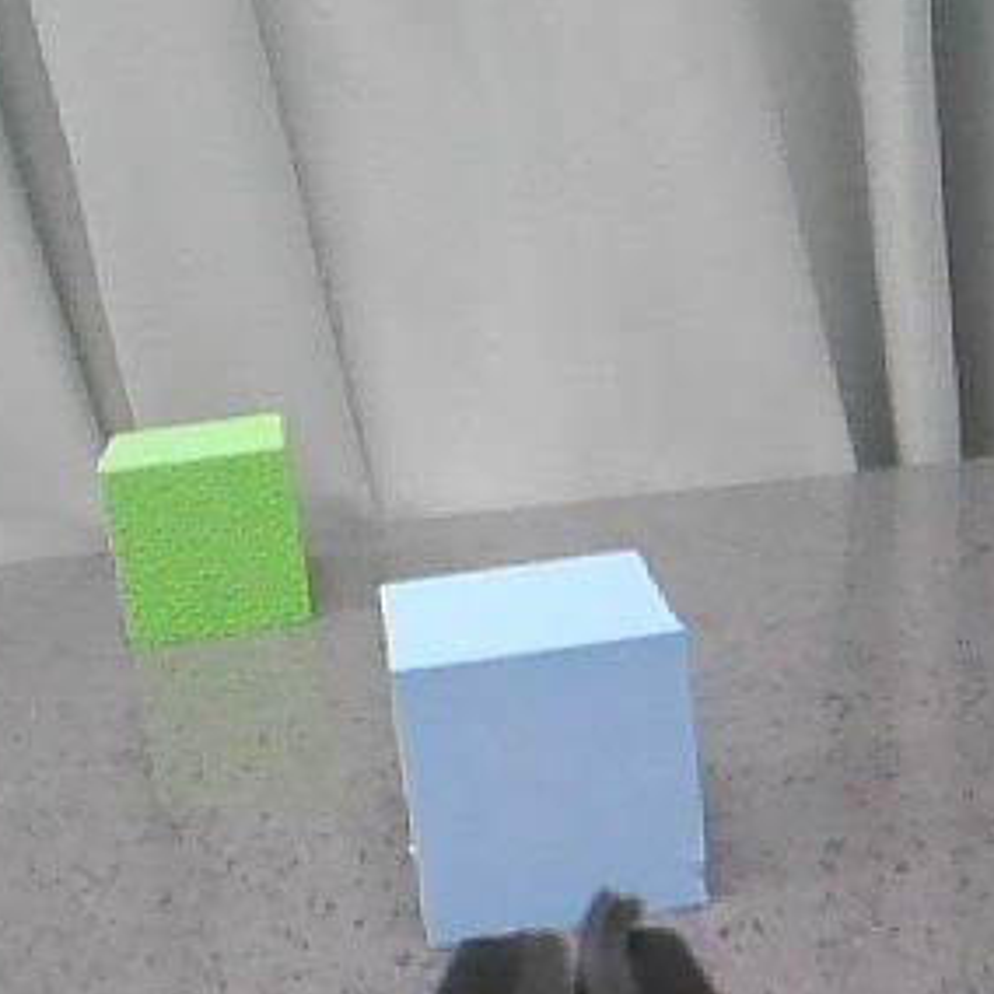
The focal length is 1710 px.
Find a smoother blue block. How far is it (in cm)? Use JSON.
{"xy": [544, 708], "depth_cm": 33.9}
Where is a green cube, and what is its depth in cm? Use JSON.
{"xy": [208, 551], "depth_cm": 56.2}
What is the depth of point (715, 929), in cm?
34.7
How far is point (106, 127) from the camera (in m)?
0.63
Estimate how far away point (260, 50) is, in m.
0.64
